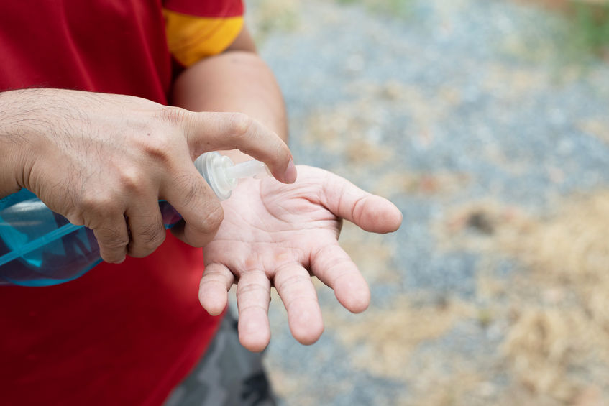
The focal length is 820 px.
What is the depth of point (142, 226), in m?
0.534
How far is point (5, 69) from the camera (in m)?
0.559
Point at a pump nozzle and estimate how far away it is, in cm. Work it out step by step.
Location: (227, 172)
Opposite edges: (197, 169), (269, 173)
Span in the image = √((269 - 197)² + (173 - 169)²) = 72 px
Actual span ≈ 5.2 cm
Depth = focal length × actual span / span in the image = 820 × 5.2 / 72 = 59.2 cm
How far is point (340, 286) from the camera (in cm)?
56.3
